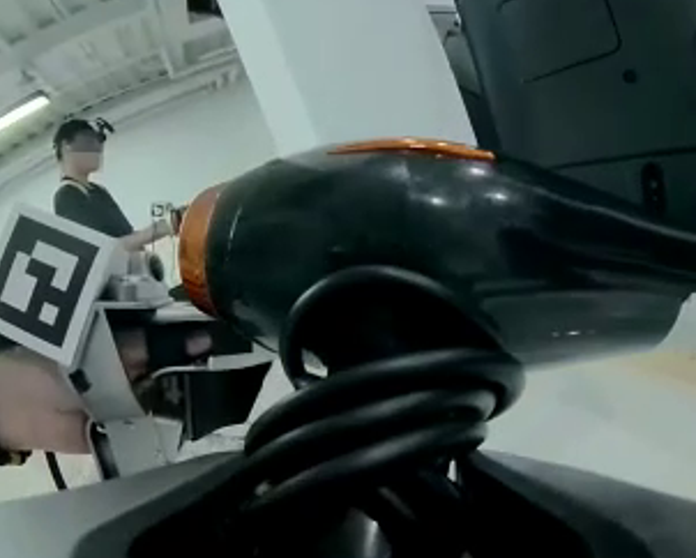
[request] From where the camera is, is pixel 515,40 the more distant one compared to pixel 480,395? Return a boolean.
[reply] True
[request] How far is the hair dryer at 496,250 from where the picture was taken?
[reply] 9.1 cm.
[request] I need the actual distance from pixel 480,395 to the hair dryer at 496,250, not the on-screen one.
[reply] 4.0 cm.
